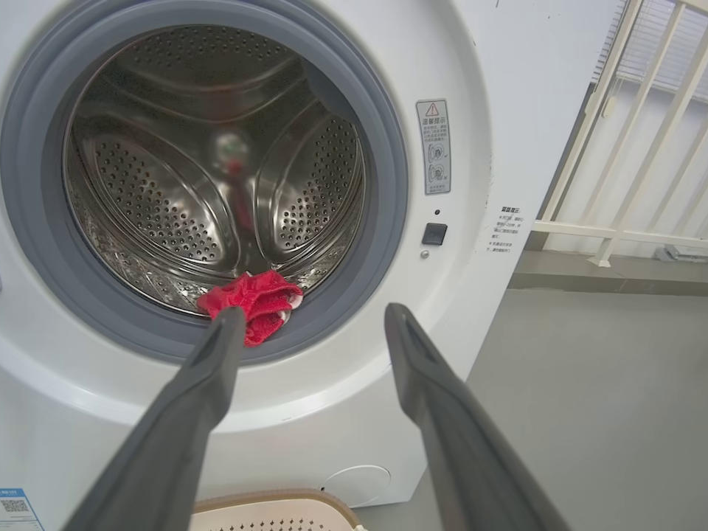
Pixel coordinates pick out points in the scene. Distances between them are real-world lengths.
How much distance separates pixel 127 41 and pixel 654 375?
4.254 ft

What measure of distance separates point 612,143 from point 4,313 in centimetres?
174.7

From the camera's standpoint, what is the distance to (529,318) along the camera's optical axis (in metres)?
1.167

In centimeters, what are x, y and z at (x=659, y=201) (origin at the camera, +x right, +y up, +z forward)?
(122.2, 25.7, 151.7)

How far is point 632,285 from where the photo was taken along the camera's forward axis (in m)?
1.430

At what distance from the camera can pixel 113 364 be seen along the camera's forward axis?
324mm

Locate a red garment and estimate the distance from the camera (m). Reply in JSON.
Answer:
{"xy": [254, 299], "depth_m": 0.355}

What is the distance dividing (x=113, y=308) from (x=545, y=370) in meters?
0.974

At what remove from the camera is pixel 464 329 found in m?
0.405

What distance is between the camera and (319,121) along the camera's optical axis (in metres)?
0.548

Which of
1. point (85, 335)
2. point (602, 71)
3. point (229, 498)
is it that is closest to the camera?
point (85, 335)

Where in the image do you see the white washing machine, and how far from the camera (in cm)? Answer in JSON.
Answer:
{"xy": [505, 111], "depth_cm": 30.3}

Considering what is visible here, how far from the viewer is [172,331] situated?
1.151 feet

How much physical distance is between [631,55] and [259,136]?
134.1 centimetres

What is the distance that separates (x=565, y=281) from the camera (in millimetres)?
1417

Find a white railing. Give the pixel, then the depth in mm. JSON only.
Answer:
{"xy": [689, 147], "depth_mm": 1410}

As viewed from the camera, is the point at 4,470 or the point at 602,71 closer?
the point at 4,470

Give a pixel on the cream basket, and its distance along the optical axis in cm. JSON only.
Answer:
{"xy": [270, 512], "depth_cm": 40.9}

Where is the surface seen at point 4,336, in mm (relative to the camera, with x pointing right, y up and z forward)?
(-309, -64, 278)

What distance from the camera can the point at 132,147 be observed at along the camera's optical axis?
0.496 metres

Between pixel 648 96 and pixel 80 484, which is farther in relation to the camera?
pixel 648 96
